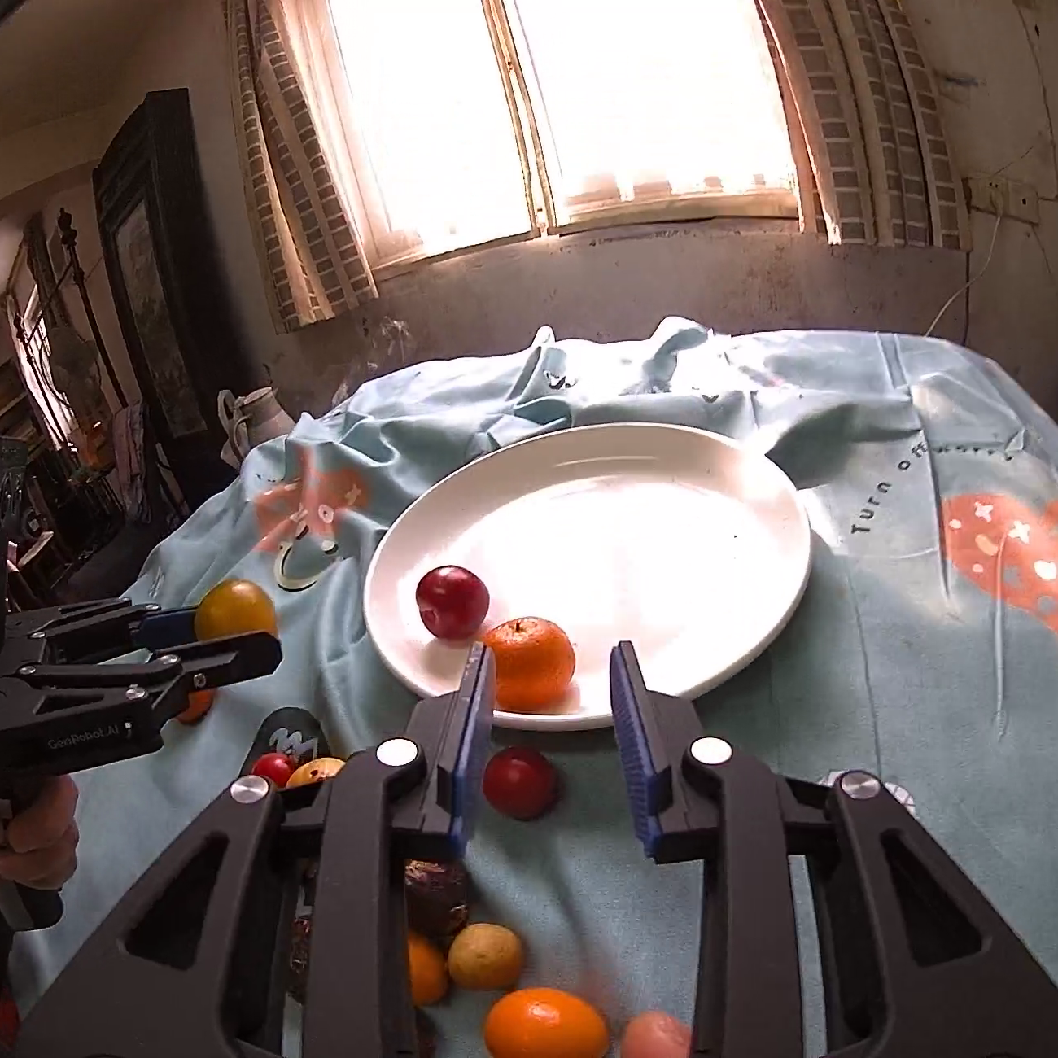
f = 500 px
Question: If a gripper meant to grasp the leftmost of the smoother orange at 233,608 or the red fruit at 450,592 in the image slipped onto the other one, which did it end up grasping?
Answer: the red fruit

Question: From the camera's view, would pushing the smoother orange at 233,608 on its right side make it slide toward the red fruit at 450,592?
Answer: no

